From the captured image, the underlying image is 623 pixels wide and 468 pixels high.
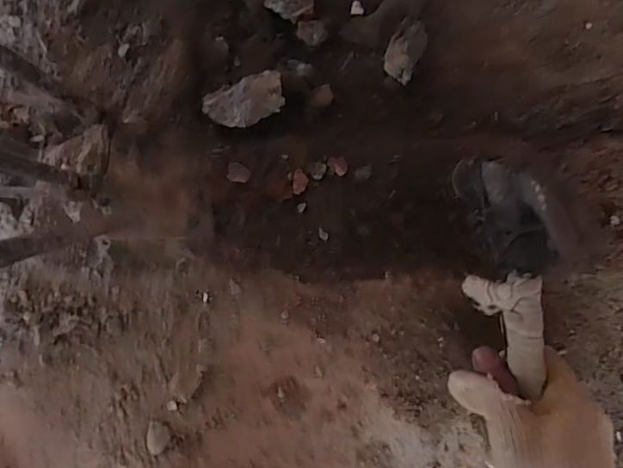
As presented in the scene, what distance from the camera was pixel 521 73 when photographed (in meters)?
0.468

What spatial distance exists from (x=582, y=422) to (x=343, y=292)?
19.5 cm

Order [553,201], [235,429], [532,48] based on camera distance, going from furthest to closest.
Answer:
1. [532,48]
2. [235,429]
3. [553,201]

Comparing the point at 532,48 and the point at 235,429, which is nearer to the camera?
the point at 235,429

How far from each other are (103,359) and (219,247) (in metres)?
0.141

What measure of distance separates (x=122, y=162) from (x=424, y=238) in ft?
0.844

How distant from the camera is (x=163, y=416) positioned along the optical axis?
424 millimetres

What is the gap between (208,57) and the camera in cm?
47.4

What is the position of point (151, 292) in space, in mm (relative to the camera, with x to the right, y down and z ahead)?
(-139, 50, 426)

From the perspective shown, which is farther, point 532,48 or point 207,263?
point 532,48

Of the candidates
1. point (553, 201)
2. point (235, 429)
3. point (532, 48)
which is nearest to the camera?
point (553, 201)

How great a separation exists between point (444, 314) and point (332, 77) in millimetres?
249

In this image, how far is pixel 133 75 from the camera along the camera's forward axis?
465 mm

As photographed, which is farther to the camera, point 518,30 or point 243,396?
point 518,30

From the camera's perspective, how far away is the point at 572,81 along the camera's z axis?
0.461 meters

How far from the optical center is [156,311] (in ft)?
1.405

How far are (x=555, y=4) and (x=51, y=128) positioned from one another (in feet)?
1.577

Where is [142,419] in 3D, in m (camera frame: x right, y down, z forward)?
(-0.147, 0.161, 0.426)

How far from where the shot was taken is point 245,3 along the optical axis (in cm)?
48.3

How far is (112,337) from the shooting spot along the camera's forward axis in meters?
0.428

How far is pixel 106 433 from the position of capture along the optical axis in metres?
0.426

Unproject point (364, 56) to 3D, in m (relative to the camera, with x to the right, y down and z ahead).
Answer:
(0.052, -0.174, 0.481)

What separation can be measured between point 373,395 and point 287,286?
0.386 feet
